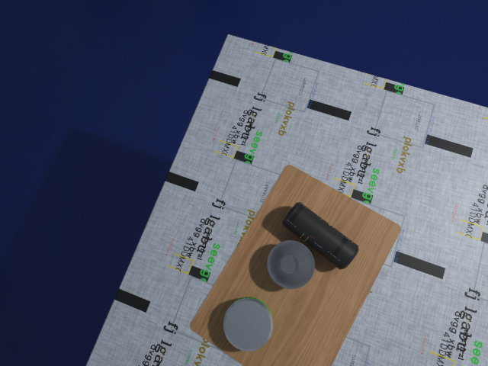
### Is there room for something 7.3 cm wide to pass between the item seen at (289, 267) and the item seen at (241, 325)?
no

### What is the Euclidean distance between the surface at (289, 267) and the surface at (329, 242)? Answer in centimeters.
9.3 cm

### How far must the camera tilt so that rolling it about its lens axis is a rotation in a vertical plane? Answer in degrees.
76 deg

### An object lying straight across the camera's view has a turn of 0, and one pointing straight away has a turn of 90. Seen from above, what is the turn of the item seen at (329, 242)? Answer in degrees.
39 deg

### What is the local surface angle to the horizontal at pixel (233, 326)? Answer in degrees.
0 deg

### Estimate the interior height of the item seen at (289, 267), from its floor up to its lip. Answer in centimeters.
3.2 cm

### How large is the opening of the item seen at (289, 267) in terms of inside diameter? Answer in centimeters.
8.0 cm

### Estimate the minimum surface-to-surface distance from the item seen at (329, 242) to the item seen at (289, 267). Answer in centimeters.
0.6 cm

